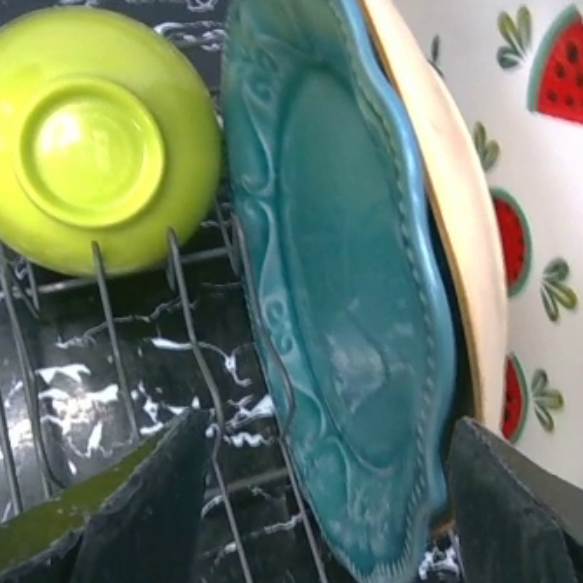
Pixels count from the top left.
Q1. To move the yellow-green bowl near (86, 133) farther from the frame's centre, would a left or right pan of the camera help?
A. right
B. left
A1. A.

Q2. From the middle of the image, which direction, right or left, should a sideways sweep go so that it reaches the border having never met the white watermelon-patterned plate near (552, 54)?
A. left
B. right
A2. A.

